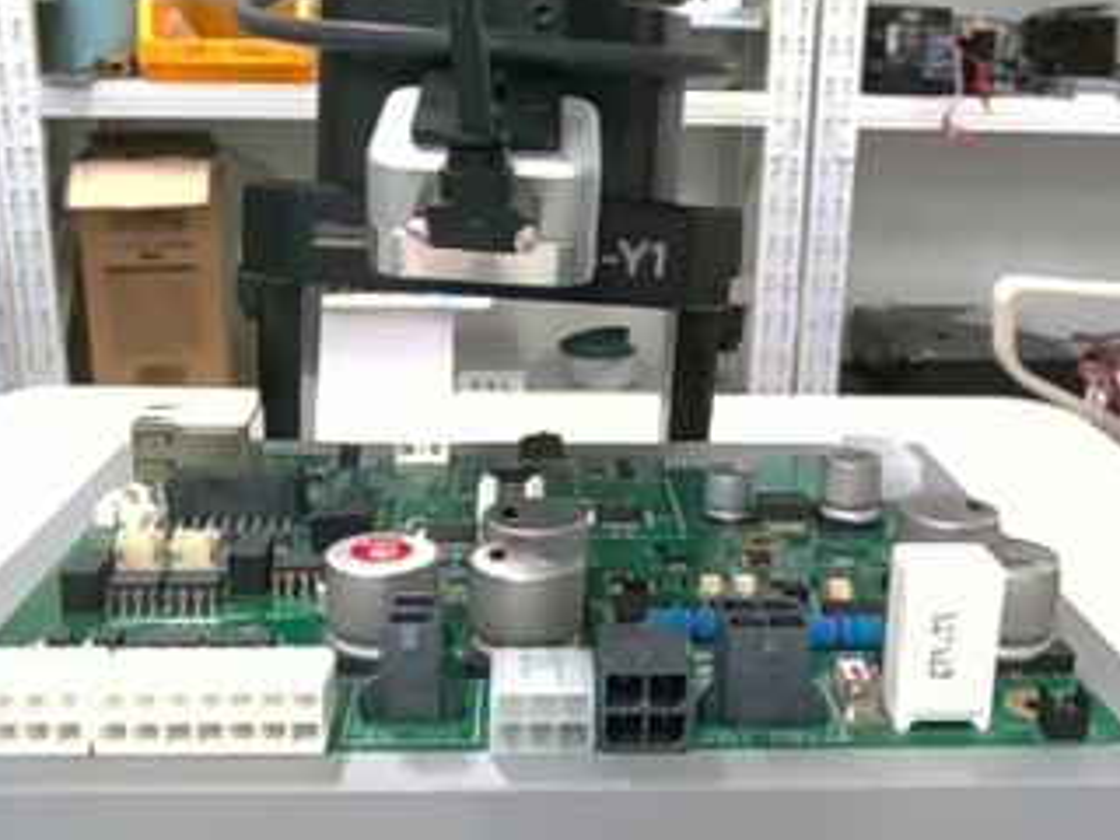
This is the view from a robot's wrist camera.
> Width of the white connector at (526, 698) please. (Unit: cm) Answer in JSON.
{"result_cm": 1.4}
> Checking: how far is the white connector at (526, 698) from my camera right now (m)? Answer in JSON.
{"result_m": 0.189}
